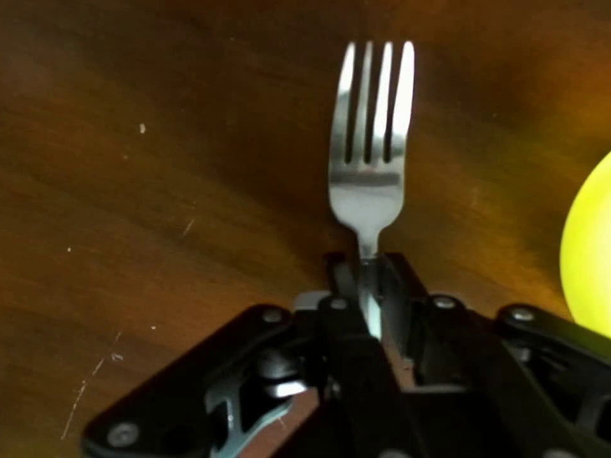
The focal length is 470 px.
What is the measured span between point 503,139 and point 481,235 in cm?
3.6

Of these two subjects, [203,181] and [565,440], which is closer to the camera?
[565,440]

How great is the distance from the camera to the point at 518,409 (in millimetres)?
81

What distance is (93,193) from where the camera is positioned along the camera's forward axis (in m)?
0.171

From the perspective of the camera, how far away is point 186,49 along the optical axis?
0.541 ft

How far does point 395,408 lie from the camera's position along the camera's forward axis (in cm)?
8.1

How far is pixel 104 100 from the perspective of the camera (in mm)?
166

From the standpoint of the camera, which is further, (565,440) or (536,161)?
(536,161)

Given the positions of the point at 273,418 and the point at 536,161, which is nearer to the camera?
the point at 273,418

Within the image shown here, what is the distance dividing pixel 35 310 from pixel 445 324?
152mm

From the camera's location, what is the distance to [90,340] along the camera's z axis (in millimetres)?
179

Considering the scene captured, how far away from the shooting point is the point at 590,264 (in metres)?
0.148

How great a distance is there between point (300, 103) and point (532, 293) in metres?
0.114

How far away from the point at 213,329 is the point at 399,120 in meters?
0.105

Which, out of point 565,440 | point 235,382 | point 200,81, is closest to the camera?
point 565,440

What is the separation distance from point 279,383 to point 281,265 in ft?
0.206

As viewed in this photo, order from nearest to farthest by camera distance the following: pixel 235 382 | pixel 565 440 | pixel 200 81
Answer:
pixel 565 440, pixel 235 382, pixel 200 81

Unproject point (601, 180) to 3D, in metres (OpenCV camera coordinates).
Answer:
(0.097, -0.016, 0.160)

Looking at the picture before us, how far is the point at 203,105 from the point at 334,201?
0.059 m

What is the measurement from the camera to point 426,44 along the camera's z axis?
0.552 ft

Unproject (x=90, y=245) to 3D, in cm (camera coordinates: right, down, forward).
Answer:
(-8.2, 0.6, 17.3)

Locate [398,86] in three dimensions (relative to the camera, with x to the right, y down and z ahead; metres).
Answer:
(0.033, -0.051, 0.169)

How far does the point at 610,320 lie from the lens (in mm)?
137
